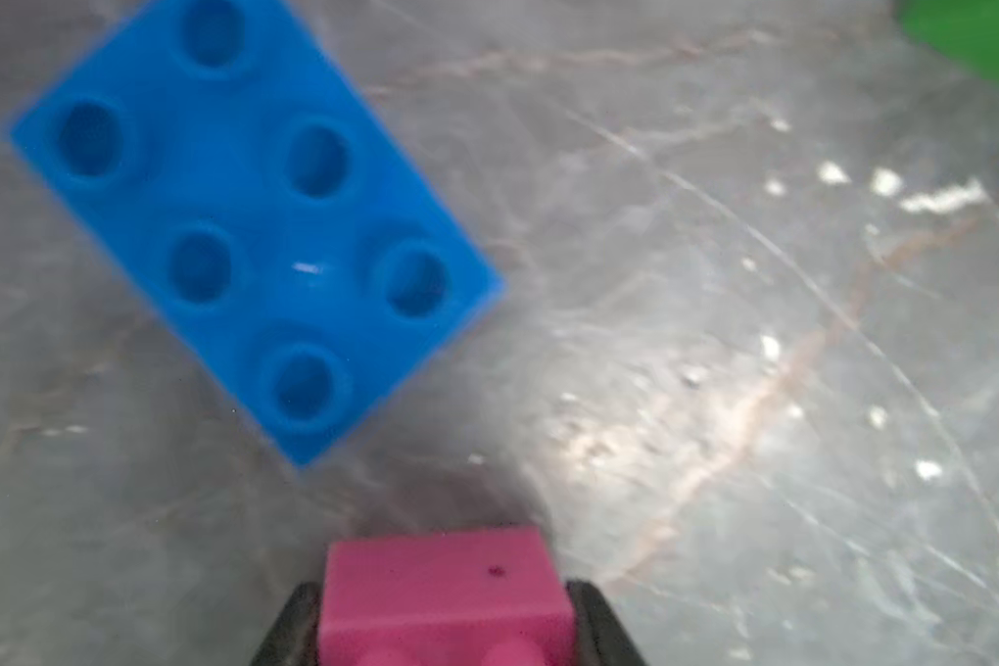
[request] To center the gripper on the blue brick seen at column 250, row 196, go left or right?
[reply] left
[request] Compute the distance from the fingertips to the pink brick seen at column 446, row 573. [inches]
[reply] 0.5 inches
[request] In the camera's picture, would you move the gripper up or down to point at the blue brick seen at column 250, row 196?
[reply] up
